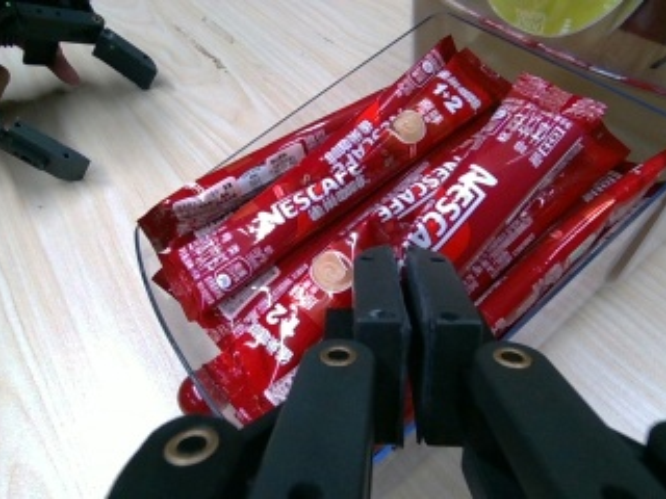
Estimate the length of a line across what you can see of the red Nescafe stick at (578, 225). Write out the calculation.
Physical size ≈ 1.1 cm
Edge pixels: (567, 214), (593, 241)
Size in pixels = √((593 − 567)² + (241 − 214)²) = 37 px
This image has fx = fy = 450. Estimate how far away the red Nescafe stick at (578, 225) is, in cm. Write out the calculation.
Distance from the camera = focal length × physical size / size in pixels = 450 × 1.1 / 37 = 13.4 cm
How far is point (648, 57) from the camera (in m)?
0.128
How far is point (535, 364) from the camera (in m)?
0.067
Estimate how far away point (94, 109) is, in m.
0.326
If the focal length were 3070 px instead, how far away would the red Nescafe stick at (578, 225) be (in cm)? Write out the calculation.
Distance from the camera = focal length × physical size / size in pixels = 3070 × 1.1 / 37 = 91.3 cm
